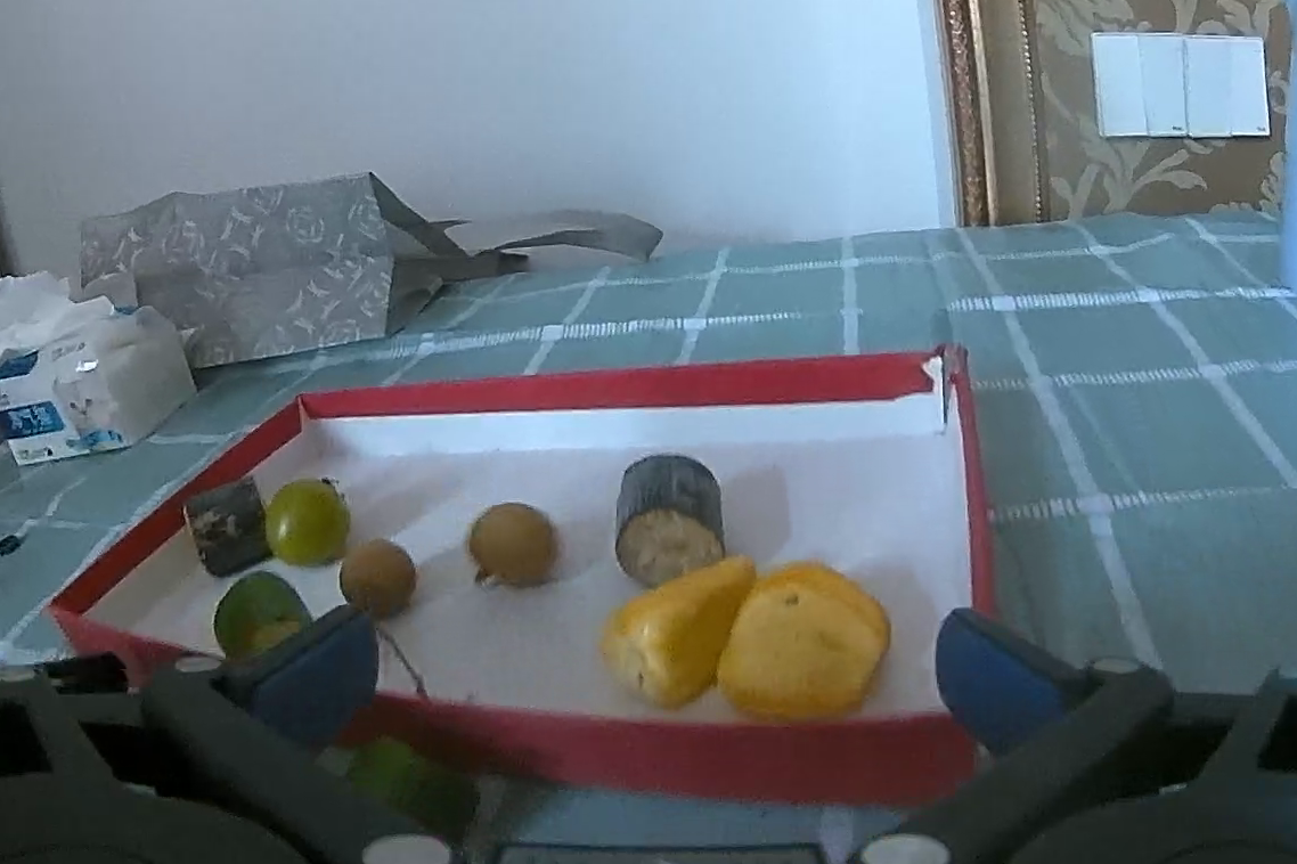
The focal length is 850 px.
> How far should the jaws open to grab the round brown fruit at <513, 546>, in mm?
31 millimeters.
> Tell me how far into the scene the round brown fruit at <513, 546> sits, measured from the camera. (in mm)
279 millimeters.
